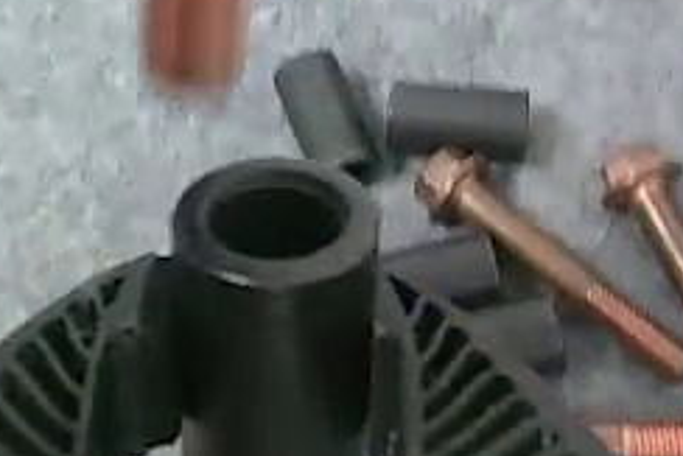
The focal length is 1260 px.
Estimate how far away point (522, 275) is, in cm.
30.0
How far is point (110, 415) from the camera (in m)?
0.114
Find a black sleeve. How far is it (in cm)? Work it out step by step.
Position in the image: (267, 348)
Edges: (174, 356), (370, 356)
Apparent size = 370 - 174 = 196 px
True size ~ 1.9 cm
Depth = focal length * true size / apparent size = 1260 * 1.9 / 196 = 12.2 cm
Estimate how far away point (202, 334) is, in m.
0.121
